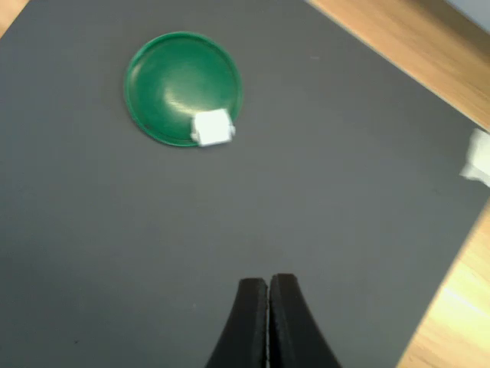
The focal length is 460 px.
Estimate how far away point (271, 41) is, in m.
0.36
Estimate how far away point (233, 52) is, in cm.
35.5
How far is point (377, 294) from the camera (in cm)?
37.1
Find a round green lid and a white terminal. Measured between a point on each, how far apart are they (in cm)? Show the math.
Round green lid: at (181, 76), depth ≈ 34.7 cm
White terminal: at (213, 128), depth ≈ 34.7 cm
Offset across the image ≈ 4.5 cm
Depth offset = 34.7 − 34.7 = 0.0 cm
Straight-line distance = √(offset across the image² + depth offset²) = √(4.5² + 0.0²) = 4.5 cm
